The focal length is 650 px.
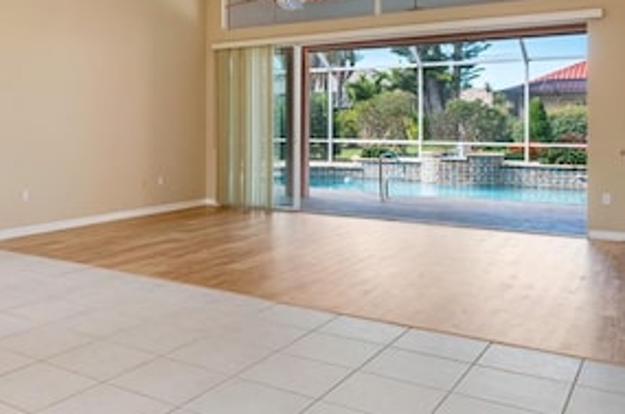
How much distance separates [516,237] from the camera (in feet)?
24.3

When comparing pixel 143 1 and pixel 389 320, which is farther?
pixel 143 1

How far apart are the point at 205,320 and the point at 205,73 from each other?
5.87 metres

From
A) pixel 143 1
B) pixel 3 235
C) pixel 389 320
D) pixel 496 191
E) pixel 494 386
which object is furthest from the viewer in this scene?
pixel 496 191

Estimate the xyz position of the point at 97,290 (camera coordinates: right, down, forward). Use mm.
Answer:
(-1536, 599, 4487)

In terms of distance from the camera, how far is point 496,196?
12.3m

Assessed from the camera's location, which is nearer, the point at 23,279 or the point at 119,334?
the point at 119,334

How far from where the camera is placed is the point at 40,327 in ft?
11.9

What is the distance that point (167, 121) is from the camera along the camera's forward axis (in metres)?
8.49

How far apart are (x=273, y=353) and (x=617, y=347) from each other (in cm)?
185

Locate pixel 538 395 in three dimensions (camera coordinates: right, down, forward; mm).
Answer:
(944, 811, 3245)

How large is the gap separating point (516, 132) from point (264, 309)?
33.3 ft

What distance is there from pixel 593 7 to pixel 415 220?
3.00m

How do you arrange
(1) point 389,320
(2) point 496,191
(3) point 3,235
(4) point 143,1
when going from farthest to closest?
1. (2) point 496,191
2. (4) point 143,1
3. (3) point 3,235
4. (1) point 389,320

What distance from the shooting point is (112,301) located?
4.25 m

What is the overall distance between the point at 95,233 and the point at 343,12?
13.4ft

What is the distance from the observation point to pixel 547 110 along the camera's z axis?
13.1m

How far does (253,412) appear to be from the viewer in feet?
9.17

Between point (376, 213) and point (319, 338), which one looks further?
point (376, 213)

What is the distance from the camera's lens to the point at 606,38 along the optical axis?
7.14m

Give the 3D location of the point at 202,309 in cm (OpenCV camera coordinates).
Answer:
(-72, 66, 419)

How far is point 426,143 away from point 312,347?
394 inches

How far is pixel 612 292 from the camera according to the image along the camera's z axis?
522cm
